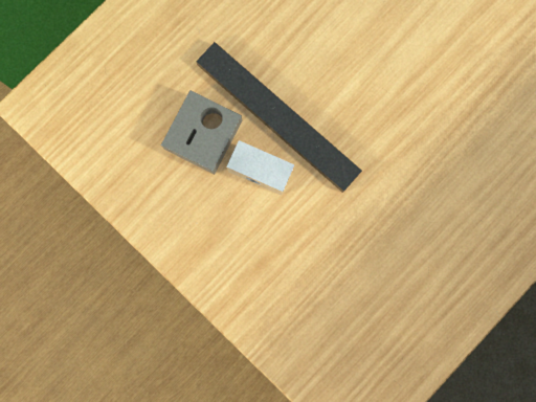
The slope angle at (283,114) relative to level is 0°.
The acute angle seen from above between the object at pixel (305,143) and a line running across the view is 42°.
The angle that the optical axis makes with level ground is 84°.
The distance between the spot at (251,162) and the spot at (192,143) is 66 millimetres.
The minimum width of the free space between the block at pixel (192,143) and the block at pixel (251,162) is 10 millimetres.
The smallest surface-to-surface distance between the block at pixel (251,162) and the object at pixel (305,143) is 17 millimetres.
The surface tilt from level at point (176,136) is 0°.
